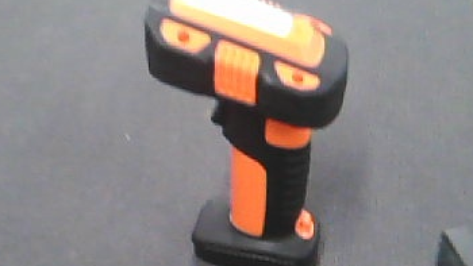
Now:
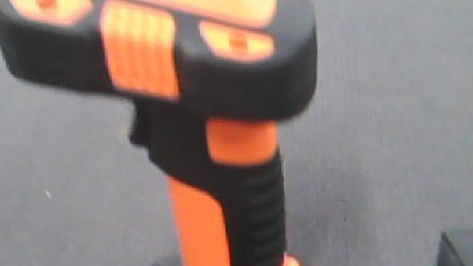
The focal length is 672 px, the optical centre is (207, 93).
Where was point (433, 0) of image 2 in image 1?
[452, 17]
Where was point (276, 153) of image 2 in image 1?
[308, 144]
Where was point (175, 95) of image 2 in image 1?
[252, 103]
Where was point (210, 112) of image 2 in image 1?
[271, 115]
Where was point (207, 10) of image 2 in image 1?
[280, 53]
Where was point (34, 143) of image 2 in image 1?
[116, 94]
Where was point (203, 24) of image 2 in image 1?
[277, 63]
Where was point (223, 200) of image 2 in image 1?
[268, 168]
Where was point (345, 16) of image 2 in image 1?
[377, 21]
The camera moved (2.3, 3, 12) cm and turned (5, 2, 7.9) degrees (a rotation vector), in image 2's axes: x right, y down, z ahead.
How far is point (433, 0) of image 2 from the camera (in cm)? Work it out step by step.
Match in image 1: (452, 17)
Lens distortion: small
Without the rotation = (452, 17) rotated by (-5, -2, -7.9) degrees = (415, 46)
Shift in y = 46 - 0 = 46 px
Pixels from centre = 46 - 93 = -47 px
Depth = (focal length * move down - pixels from centre * move ahead) / shift = (672 * 3 - (-47) * 12) / 46 = (2016 - (-564)) / 46 = 2580 / 46 = 56.1 cm
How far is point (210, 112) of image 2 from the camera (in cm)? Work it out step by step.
Match in image 1: (271, 115)
Lens distortion: small
Without the rotation = (271, 115) rotated by (-5, -2, -7.9) degrees = (254, 166)
Shift in y = 166 - 112 = 54 px
Pixels from centre = 166 - 93 = 73 px
Depth = (focal length * move down - pixels from centre * move ahead) / shift = (672 * 3 - 73 * 12) / 54 = (2016 - 876) / 54 = 1140 / 54 = 21.1 cm
